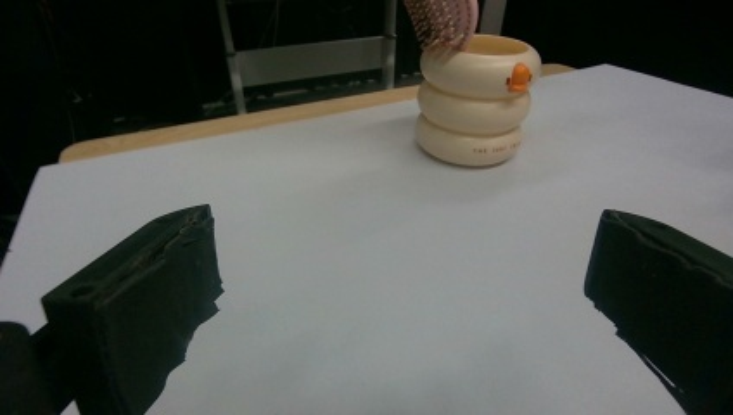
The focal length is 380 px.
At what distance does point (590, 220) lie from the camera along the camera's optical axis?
287 mm

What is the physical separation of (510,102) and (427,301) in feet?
0.622

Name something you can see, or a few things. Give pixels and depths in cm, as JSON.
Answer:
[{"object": "holder", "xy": [474, 97], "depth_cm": 30.9}]

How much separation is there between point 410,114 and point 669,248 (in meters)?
0.399

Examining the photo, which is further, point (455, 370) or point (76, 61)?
point (76, 61)

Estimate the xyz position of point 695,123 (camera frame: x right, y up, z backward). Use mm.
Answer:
(386, 99, -437)

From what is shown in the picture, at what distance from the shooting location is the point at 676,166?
35.6 cm

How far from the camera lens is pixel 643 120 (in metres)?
0.445

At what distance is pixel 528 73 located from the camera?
0.297m

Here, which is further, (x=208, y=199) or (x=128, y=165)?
(x=128, y=165)

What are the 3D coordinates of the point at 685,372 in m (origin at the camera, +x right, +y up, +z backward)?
(0.057, -0.029, -0.067)

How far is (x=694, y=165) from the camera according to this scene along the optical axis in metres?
0.360

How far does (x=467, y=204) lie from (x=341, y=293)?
0.134 metres

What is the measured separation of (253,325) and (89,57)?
1855 millimetres

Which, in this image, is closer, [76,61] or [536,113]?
[536,113]

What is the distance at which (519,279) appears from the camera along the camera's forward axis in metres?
0.237

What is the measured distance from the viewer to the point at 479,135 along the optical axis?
1.075 feet

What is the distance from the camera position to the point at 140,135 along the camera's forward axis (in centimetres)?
44.3
